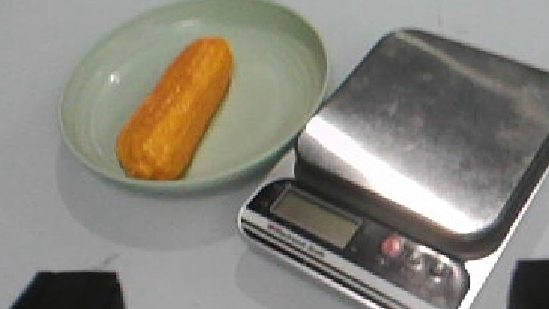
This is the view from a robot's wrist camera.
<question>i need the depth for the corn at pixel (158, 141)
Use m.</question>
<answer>0.470 meters</answer>
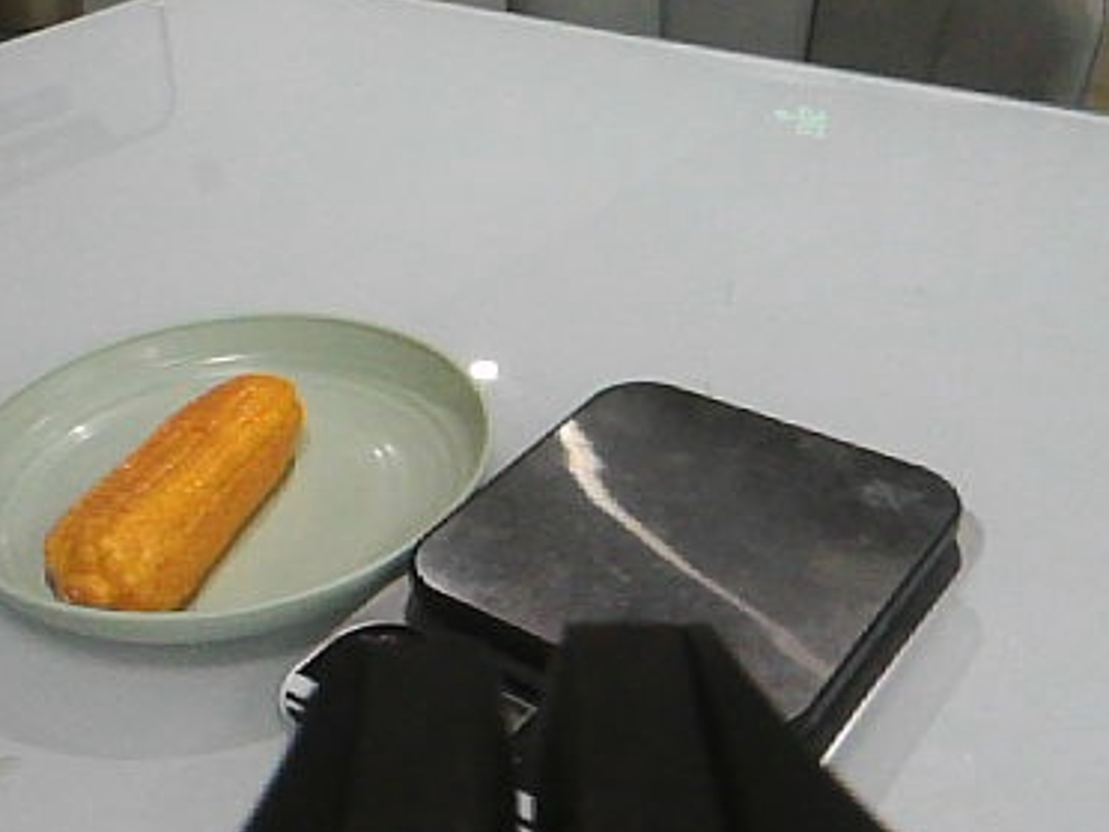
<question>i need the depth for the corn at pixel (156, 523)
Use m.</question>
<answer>0.472 meters</answer>
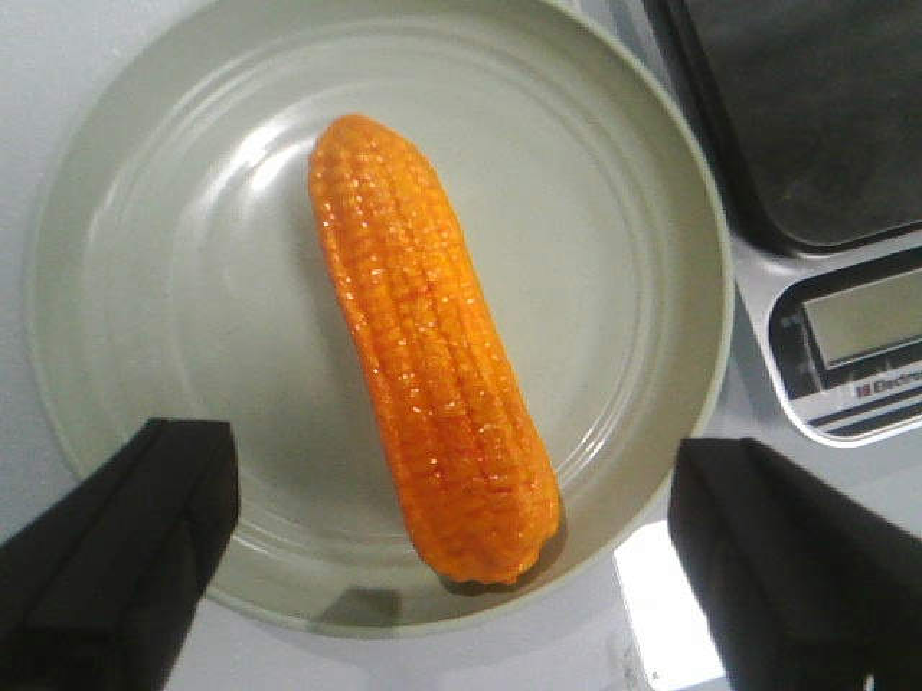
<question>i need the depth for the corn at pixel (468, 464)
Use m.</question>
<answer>0.181 meters</answer>
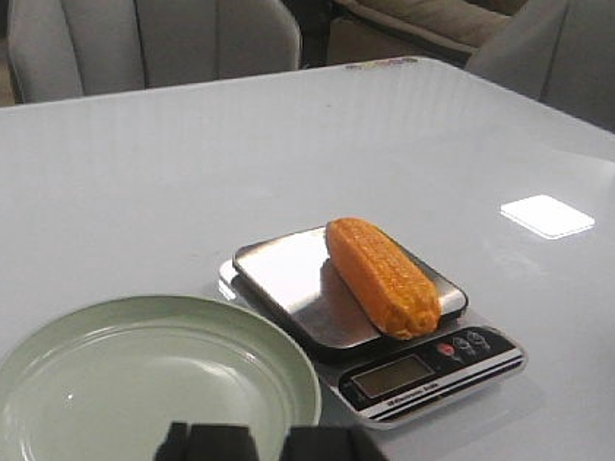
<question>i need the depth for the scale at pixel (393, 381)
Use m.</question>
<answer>0.463 meters</answer>
